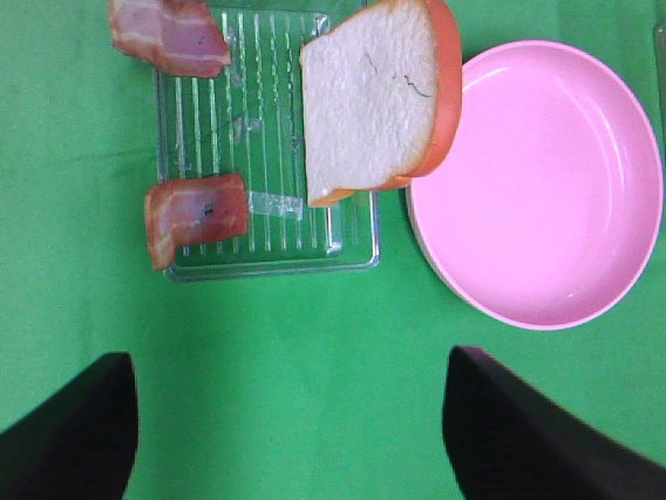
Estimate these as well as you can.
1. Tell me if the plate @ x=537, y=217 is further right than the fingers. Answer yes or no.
yes
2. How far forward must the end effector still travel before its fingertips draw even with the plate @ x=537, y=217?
12.4 inches
